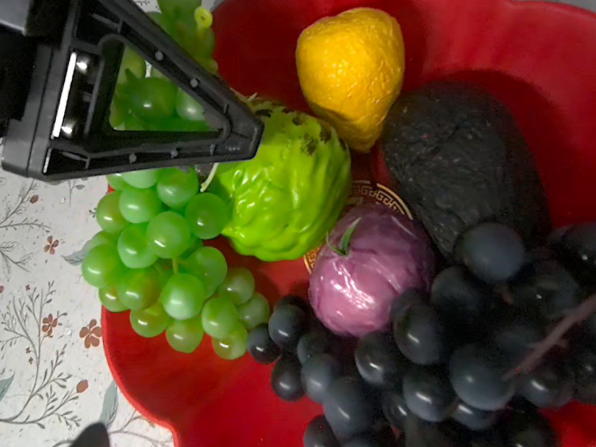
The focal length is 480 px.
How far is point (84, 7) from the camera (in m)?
0.153
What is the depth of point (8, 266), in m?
0.341
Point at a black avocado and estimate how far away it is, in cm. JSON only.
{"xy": [454, 148], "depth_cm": 19.0}
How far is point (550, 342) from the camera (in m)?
0.148
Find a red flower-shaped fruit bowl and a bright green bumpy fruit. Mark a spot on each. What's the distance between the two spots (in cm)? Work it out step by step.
Red flower-shaped fruit bowl: at (577, 80), depth ≈ 19.3 cm
Bright green bumpy fruit: at (283, 190), depth ≈ 20.6 cm
Difference across the image ≈ 12.6 cm
Depth difference = 20.6 - 19.3 = 1.3 cm
Distance = sqrt(difference across the image^2 + depth difference^2) = sqrt(12.6^2 + 1.3^2) = 12.7 cm
